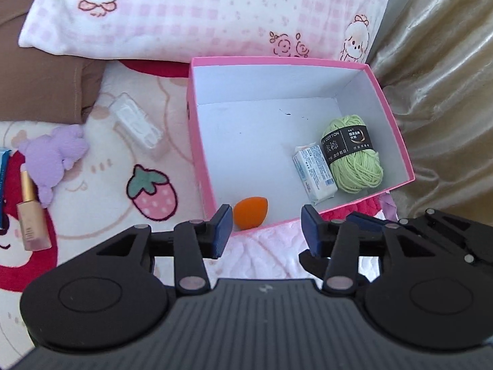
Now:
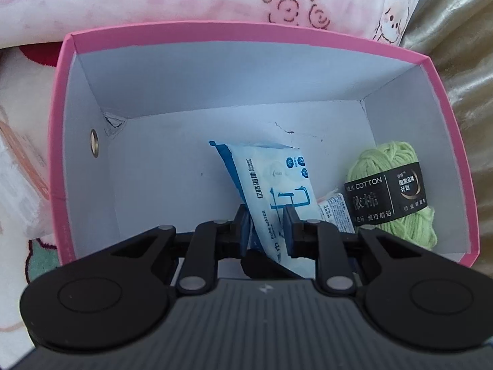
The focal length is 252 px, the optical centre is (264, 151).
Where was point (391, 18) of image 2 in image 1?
[354, 43]
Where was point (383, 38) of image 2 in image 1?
[348, 57]
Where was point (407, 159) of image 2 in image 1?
[355, 123]
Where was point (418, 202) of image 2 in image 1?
[363, 145]
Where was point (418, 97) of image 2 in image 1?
[364, 89]
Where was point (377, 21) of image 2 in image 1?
[342, 46]
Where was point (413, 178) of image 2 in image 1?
[359, 132]
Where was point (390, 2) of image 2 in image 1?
[351, 32]
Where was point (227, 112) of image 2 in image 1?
[253, 103]
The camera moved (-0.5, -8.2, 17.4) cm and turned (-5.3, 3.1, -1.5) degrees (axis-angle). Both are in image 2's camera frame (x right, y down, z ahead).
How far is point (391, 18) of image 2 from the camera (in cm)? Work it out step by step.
In image 1: (354, 43)
Lens distortion: too large to triangulate
Estimated depth ≈ 26.6 cm
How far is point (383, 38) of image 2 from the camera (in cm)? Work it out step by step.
In image 1: (348, 57)
Lens distortion: too large to triangulate
Estimated depth ≈ 28.0 cm
